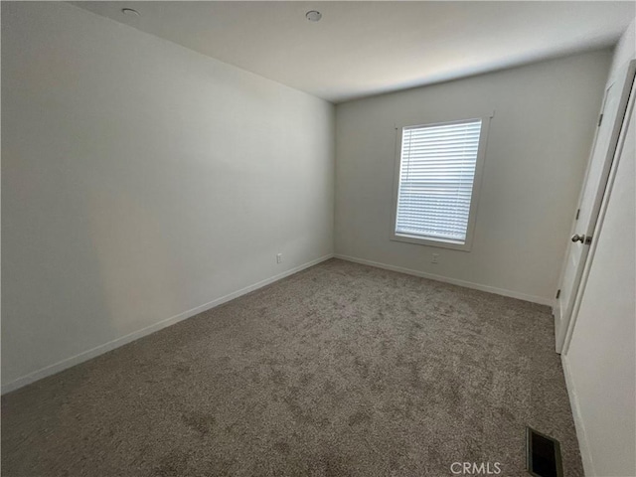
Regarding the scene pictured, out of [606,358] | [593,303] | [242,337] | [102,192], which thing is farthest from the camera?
[242,337]

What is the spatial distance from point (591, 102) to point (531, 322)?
6.75 feet

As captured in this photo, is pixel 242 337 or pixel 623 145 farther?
pixel 242 337

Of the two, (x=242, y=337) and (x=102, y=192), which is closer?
(x=102, y=192)

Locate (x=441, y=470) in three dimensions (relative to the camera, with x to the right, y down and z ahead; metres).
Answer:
(0.58, 1.09, 1.20)

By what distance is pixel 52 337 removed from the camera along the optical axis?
1785 mm

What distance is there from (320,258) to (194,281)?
6.87ft

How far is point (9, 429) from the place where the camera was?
1.41 m

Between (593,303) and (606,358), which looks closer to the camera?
(606,358)

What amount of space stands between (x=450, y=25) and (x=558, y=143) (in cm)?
163

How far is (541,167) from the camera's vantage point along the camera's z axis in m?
2.56

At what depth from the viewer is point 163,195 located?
221 centimetres

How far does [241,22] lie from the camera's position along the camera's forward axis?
1797 millimetres

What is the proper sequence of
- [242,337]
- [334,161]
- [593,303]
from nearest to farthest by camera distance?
1. [593,303]
2. [242,337]
3. [334,161]

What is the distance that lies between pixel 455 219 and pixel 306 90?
8.22ft

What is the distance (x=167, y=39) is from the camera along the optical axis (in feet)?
6.75

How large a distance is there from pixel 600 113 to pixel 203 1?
3.20 metres

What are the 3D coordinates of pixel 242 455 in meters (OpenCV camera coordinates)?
(-0.38, 1.09, 1.28)

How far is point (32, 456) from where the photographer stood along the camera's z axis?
1.27 meters

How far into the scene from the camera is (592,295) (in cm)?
152

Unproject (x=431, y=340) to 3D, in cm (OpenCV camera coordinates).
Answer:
(97, 87, 218)

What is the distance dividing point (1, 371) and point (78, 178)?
132cm

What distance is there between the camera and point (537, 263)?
273 centimetres
